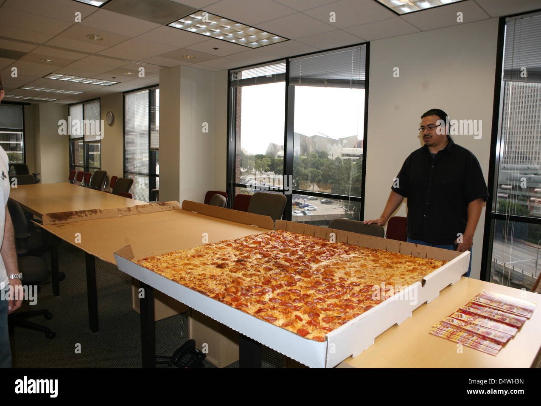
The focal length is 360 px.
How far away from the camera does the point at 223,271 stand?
5.42 ft

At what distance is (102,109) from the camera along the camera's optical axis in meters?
9.39

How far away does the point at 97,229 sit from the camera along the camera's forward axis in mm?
2600

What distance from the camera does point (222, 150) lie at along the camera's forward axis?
19.9 ft

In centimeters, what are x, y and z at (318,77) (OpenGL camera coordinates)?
(63, 162, -467)

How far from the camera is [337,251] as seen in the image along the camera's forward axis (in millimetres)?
2007

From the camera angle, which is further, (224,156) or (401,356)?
(224,156)

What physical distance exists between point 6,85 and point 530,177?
9388 millimetres

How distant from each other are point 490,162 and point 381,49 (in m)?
1.70

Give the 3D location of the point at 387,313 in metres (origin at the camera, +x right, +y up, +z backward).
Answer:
(0.36, -0.34, -1.12)

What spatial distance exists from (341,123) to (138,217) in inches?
106

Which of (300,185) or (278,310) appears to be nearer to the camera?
(278,310)

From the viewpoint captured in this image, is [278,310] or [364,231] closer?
[278,310]

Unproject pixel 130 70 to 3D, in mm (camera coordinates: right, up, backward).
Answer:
(-2355, 2229, -6048)

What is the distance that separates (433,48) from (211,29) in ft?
7.65

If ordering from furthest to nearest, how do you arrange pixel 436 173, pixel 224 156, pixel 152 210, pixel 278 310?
pixel 224 156 > pixel 152 210 > pixel 436 173 > pixel 278 310

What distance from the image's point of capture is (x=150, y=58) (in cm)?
521

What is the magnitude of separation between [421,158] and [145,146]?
21.9 ft

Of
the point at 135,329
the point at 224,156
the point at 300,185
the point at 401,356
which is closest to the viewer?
the point at 401,356

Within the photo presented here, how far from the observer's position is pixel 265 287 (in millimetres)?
1456

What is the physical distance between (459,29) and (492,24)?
27 cm

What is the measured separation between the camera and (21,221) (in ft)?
9.59

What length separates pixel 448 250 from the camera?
1.73 metres
